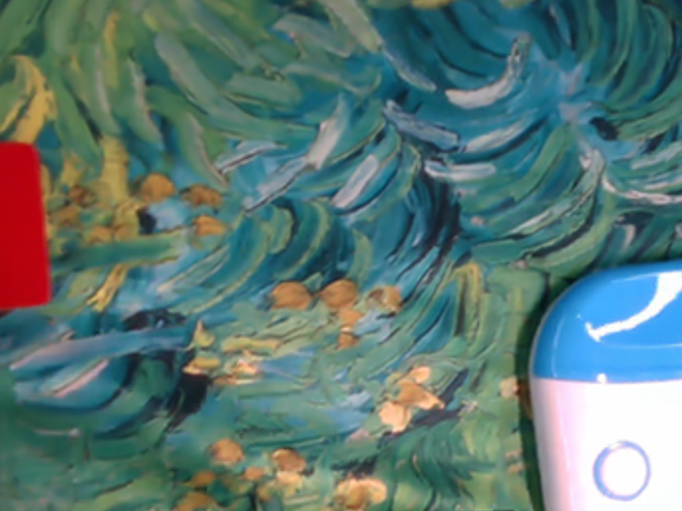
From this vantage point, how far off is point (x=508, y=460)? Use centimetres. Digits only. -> 40.0
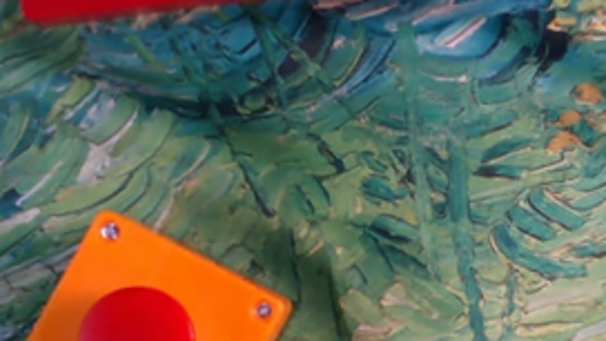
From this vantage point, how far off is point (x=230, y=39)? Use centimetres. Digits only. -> 46.4
